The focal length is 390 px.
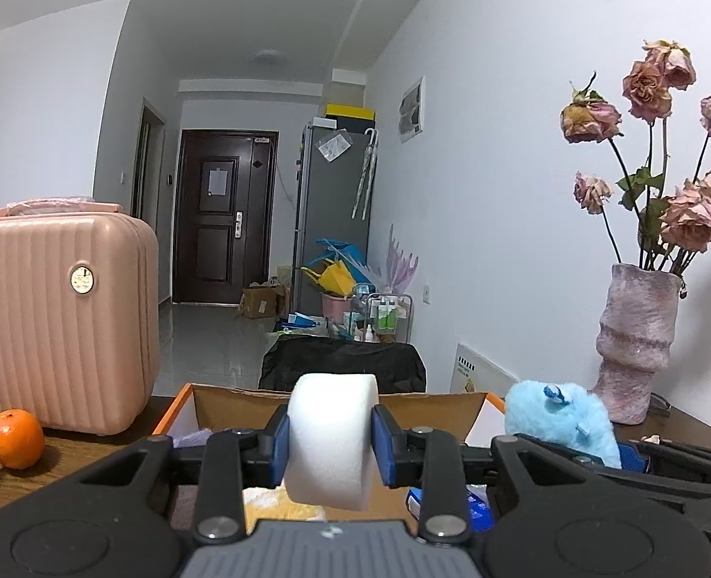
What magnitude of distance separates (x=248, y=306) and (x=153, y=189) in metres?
1.583

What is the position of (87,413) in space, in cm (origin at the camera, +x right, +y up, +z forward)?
(-27.0, -12.1, 30.9)

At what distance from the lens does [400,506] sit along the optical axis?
0.994 feet

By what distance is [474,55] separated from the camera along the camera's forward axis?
1378mm

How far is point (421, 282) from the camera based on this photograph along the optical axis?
1942 millimetres

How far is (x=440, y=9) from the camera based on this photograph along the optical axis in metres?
1.682

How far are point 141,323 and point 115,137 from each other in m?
2.725

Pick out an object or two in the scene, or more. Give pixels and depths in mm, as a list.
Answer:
- white foam roll (331, 441): 123 mm
- worktop (76, 454): 290 mm
- open cardboard box (249, 410): 368 mm
- blue plush toy (560, 419): 147 mm
- pink suitcase (42, 323): 287 mm

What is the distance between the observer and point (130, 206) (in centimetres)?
285.9

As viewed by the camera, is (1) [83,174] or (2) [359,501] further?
(1) [83,174]

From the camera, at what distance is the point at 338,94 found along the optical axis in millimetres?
3397

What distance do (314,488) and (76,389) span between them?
0.320 m

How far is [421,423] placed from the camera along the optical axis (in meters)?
0.399

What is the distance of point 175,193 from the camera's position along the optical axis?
4.162 meters

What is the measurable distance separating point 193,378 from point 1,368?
224.1 centimetres

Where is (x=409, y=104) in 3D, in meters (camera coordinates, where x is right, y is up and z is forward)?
(0.329, 1.102, 2.128)

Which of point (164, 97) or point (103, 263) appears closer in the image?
point (103, 263)

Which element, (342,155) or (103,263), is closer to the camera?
(103,263)
